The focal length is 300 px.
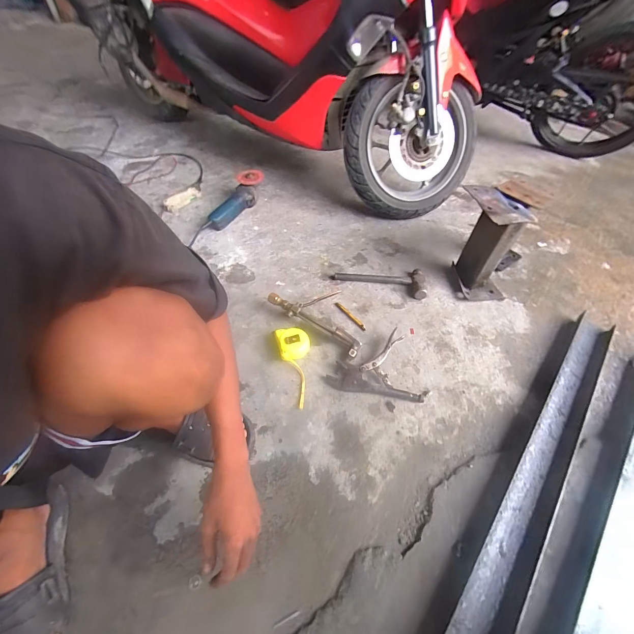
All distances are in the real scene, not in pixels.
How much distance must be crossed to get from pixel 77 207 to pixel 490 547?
2.288ft

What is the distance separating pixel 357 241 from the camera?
1007 millimetres

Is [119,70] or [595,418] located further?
[119,70]

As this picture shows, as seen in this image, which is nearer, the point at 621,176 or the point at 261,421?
the point at 261,421

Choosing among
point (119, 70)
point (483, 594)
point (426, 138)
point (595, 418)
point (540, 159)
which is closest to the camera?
point (483, 594)

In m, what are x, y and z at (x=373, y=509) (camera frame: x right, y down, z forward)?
(0.100, 0.343, 0.534)

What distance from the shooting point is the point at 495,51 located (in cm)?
121.9

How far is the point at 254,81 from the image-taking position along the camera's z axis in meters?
1.007

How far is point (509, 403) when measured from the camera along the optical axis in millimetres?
668

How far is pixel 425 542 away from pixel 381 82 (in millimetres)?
1097

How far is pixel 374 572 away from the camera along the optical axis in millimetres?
472

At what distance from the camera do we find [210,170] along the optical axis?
1.261m

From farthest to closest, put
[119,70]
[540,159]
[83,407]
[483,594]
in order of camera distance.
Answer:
[540,159] → [119,70] → [483,594] → [83,407]

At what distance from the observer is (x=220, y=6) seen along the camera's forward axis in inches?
34.50

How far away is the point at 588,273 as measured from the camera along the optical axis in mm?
942

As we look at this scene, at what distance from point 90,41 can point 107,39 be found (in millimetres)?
1307

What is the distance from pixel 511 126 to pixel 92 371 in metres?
1.918

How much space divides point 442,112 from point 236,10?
0.673 metres

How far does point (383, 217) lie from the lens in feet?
3.551

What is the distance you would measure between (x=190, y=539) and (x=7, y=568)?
220mm

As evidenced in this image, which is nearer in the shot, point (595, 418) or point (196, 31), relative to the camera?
point (595, 418)

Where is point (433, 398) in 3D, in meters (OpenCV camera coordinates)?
(0.261, 0.182, 0.670)

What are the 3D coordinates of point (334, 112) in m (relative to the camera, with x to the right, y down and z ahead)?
(0.064, -0.744, 1.092)
